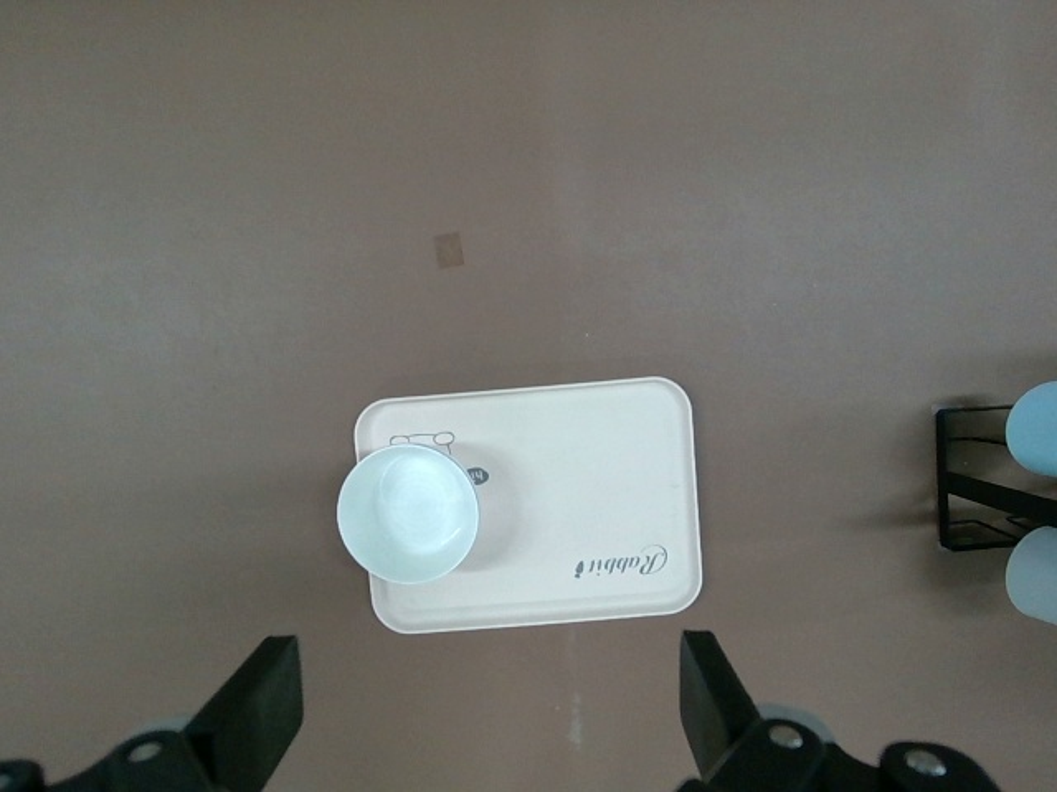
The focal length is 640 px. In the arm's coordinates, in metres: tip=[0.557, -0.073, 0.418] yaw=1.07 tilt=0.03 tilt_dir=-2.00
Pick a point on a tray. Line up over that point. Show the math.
Tray: pixel (611, 494)
Where the gripper would land: (535, 429)
Gap right in the picture: about 0.068 m
Gap up in the picture: about -0.061 m
Picture right, in the arm's axes = (cos(yaw), sin(yaw)) = (cos(1.07), sin(1.07)) = (0.480, 0.877)
Picture up, in the arm's axes = (-sin(yaw), cos(yaw)) = (-0.877, 0.480)
Move = gap right * picture right + gap up * picture up = 0.068 * (0.480, 0.877) + (-0.061) * (-0.877, 0.480) = (0.086, 0.030) m
New position = tip + move = (0.557, -0.073) + (0.086, 0.030) = (0.643, -0.043) m
Length of the move = sqrt(0.086^2 + 0.030^2) = 0.091 m
Lined up to begin with (within 0.02 m)? 0.091 >= 0.02, so no
